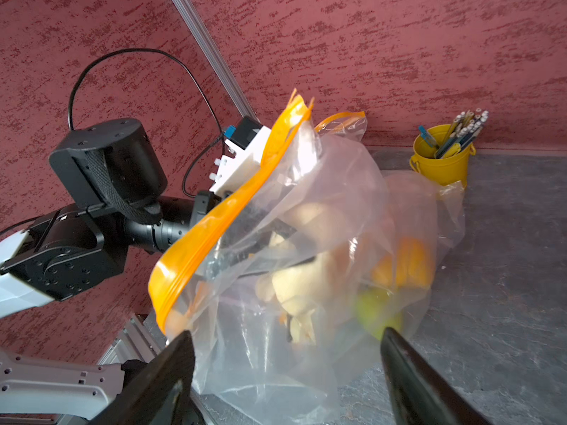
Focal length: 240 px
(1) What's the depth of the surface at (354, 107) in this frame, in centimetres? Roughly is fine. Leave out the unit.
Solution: 65
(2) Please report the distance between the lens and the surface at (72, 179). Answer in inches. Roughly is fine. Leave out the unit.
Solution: 8
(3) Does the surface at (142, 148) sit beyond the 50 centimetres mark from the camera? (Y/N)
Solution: N
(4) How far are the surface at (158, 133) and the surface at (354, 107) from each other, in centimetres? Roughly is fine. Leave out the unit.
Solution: 56
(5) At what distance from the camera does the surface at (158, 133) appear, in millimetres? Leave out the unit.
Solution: 685
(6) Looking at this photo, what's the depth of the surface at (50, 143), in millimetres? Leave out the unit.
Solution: 525
